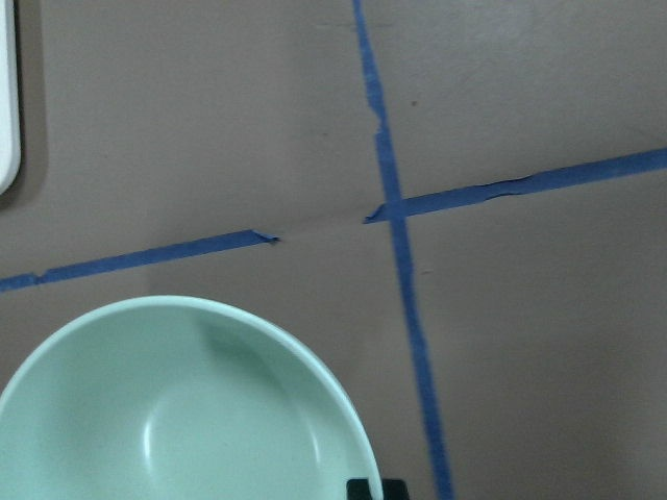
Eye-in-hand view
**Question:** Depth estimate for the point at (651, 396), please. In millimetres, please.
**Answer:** approx. 233 mm

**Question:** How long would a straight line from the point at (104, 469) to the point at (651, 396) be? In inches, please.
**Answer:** approx. 9.9 in

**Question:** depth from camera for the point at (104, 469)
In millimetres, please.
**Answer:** approx. 199 mm

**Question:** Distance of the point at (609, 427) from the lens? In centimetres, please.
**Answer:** approx. 23.8 cm

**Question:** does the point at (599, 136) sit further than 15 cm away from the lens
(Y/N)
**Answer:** Y

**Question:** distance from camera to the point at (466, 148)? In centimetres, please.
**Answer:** approx. 26.1 cm

